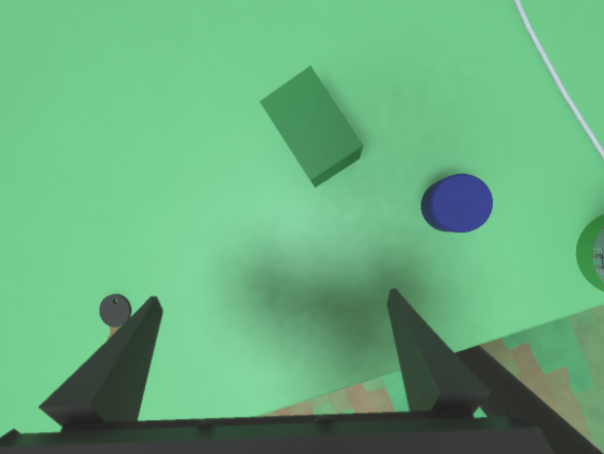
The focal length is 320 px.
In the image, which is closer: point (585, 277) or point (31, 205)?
point (585, 277)

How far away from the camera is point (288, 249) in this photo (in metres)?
0.248

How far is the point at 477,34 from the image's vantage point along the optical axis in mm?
231

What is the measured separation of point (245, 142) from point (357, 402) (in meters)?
0.902

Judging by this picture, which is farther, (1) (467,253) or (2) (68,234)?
(2) (68,234)

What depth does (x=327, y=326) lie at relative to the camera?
0.804ft

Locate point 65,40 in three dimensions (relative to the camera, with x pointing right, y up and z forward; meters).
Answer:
(-0.201, 0.158, 0.271)

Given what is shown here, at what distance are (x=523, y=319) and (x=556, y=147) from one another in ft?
0.399

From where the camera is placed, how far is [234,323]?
25.4cm

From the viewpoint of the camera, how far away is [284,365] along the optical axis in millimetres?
249

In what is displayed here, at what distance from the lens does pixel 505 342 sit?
0.875 m

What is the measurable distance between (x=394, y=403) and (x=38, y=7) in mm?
1054

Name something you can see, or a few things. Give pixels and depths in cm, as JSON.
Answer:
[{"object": "block", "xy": [313, 127], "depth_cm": 20.5}, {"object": "key", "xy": [114, 311], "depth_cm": 26.3}, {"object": "cylinder", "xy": [457, 204], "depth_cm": 20.7}]

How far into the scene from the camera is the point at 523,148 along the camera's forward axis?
0.748 feet

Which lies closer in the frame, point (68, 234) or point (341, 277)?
point (341, 277)

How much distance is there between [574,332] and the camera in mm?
855

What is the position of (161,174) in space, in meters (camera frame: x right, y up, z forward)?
(-0.115, 0.043, 0.261)

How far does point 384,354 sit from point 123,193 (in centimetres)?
24.4
